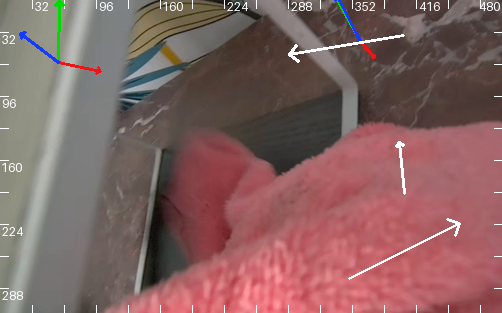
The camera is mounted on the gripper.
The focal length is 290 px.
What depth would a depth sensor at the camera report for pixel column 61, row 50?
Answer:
9.7 centimetres from the camera.
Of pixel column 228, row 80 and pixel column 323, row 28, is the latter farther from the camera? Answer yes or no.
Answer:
No.
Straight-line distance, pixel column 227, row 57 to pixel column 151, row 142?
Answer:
The distance is about 18.0 centimetres.
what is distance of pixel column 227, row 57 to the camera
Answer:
Close to 37.7 centimetres.
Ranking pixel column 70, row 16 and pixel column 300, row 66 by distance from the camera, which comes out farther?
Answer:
The more distant is pixel column 300, row 66.
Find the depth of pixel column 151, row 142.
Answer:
It's 47.0 centimetres away.
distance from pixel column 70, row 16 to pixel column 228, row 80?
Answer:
Approximately 26.6 centimetres.
